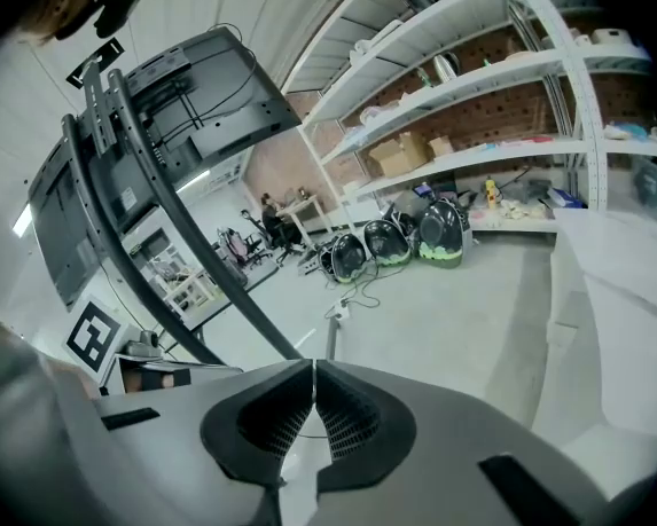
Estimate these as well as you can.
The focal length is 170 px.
The distance separating the surface at [201, 249] and the surface at [312, 179] is roughly 2.893m.
The vector from the surface at [182, 358] to the surface at [169, 298] has a length of 0.864m.
Of the surface at [352, 348] and the surface at [312, 179], the one in front from the camera's view is the surface at [352, 348].
From where the picture was taken, the surface at [201, 249] is about 0.368m away.
With the surface at [464, 378] set to zero depth, the surface at [169, 298] sits at 1.420m.
